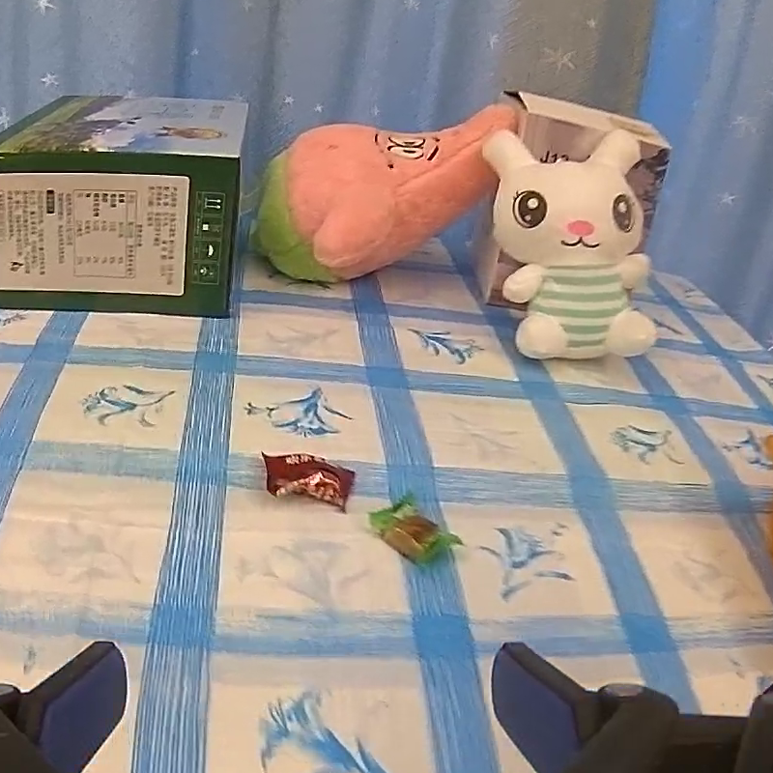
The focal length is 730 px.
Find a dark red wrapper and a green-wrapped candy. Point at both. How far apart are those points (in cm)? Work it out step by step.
Dark red wrapper: pixel (308, 479), depth ≈ 39.5 cm
Green-wrapped candy: pixel (413, 529), depth ≈ 37.5 cm
Difference in the image plane ≈ 6.1 cm
Depth difference = 39.5 - 37.5 = 2.0 cm
Straight-line distance = sqrt(difference in the image plane^2 + depth difference^2) = sqrt(6.1^2 + 2.0^2) = 6.4 cm
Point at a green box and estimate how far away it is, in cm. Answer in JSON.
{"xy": [108, 232], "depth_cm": 49.9}
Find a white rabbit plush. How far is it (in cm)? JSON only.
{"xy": [577, 254], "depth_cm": 51.1}
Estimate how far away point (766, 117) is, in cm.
65.6
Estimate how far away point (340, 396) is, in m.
0.480
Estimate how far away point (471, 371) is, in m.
0.529
